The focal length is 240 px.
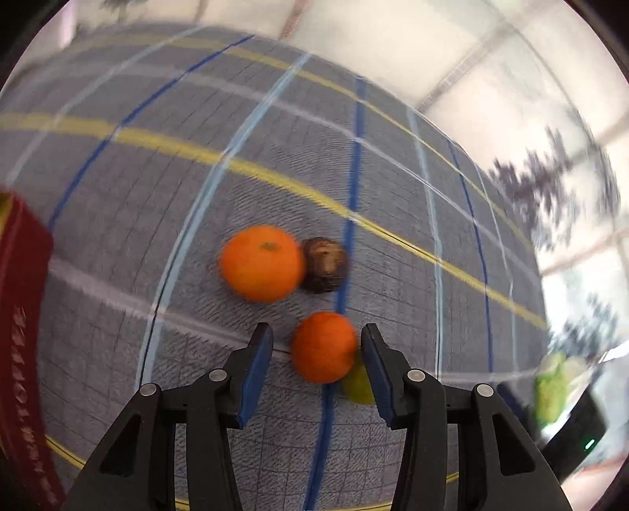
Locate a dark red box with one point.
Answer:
(22, 334)

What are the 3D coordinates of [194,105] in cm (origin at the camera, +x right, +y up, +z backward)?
(-10.8, 14.3, -16.1)

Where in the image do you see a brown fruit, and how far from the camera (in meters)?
[325,264], 0.136 meters

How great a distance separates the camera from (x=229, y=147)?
0.16 m

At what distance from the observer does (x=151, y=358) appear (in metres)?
0.10

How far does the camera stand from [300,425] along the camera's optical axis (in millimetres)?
116

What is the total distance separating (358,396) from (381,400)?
2.01 inches

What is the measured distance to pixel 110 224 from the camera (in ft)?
0.35

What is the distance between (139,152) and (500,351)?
0.43 metres

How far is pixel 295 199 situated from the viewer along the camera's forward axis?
169 millimetres

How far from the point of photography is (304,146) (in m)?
0.19

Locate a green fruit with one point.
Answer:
[356, 383]

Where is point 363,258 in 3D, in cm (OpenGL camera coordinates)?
(3.6, 0.6, -17.7)

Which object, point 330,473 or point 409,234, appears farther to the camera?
point 409,234

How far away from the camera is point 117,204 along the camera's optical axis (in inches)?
4.37

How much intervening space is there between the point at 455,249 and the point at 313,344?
0.718 ft

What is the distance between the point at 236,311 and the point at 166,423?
0.08 meters

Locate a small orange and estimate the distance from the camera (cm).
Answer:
[324, 347], 10.5 cm

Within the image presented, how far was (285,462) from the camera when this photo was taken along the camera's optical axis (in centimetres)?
10.4

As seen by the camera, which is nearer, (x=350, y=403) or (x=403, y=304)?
(x=350, y=403)

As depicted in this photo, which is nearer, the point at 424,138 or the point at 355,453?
the point at 355,453
